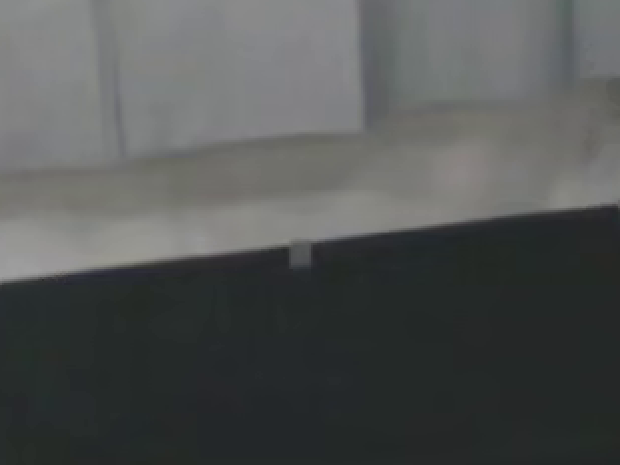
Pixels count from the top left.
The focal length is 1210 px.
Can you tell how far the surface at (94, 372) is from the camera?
Roughly 84.1cm
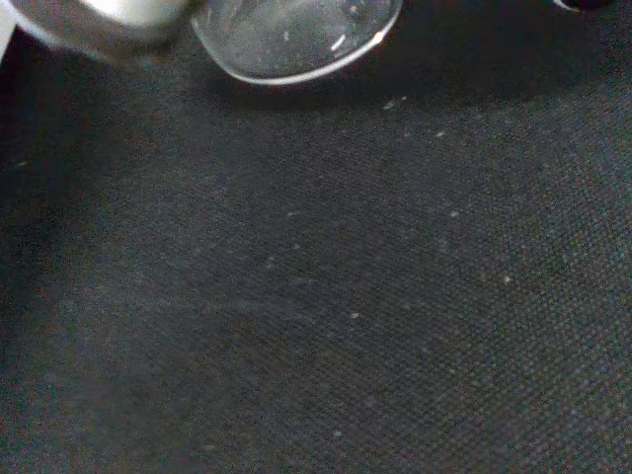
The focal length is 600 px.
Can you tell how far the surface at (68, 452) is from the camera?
Roughly 8.7cm
